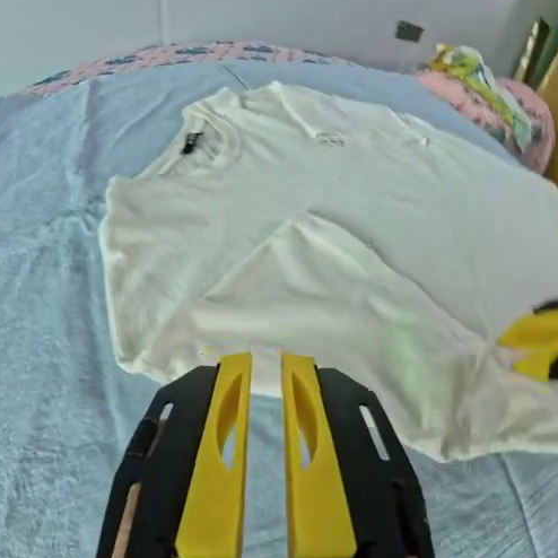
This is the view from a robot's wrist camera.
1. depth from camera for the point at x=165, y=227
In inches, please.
Approx. 13.4 in
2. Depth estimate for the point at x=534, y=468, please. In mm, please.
Approx. 231 mm
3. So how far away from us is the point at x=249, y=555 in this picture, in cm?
Approx. 16.5 cm
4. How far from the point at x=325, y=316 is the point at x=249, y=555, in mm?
Approx. 216 mm
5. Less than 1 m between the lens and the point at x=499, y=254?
Yes
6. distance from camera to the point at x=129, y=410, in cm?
Approx. 22.1 cm
